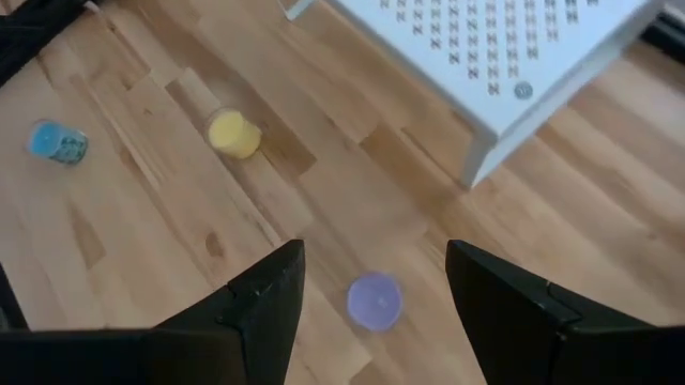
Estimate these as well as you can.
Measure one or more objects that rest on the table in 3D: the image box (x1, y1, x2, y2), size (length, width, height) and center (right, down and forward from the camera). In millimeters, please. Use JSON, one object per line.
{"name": "yellow cylindrical container", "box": [207, 109, 261, 159], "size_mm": [84, 46, 42], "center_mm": [-136, -73, 404]}

